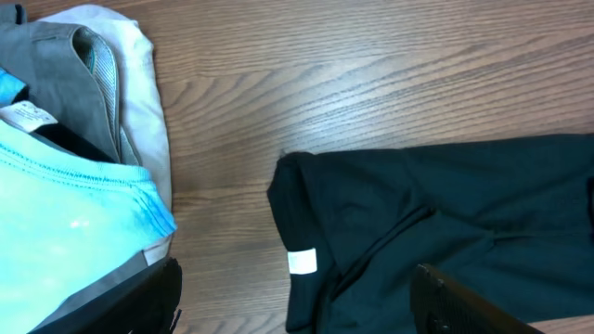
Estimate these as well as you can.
Given a 0.07 metres finger opening, is the white tag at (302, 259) too wide? Yes or no?
No.
To reach the dark fabric at (475, 208), which way would the white tag need to slide across the image, right or left?
right
Ignoring left and right, is the dark fabric at (475, 208) up or down from the white tag in the picture?
up
